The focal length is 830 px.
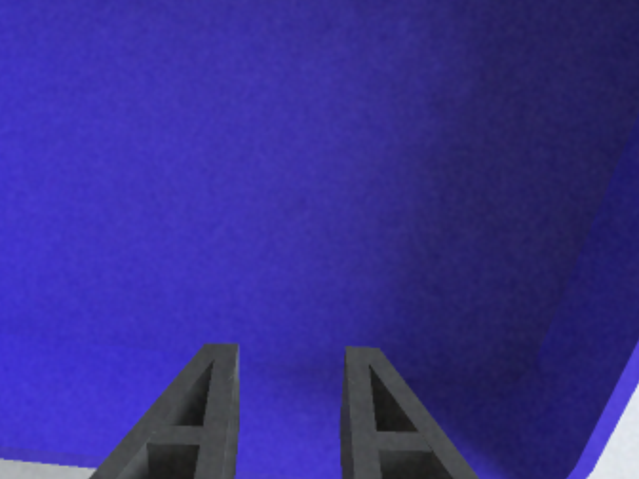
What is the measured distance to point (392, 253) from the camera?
0.188 meters

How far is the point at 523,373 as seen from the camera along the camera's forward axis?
0.684ft

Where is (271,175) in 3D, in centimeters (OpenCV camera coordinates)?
(-1.0, -1.3, 17.7)

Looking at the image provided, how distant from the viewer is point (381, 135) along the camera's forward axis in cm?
17.2

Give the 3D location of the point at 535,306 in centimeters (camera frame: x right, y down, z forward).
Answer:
(5.1, 1.6, 19.7)

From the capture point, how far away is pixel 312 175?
0.177m

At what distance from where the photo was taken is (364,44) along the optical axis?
0.530ft

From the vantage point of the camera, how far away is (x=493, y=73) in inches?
6.51

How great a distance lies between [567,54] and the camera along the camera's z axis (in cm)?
16.4

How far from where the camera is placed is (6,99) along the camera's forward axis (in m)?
0.166

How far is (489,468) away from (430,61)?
91mm

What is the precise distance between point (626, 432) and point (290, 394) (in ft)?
0.310

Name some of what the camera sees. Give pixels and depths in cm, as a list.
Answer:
- tray [271, 170]: 17.6 cm

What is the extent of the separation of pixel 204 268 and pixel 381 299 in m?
0.042
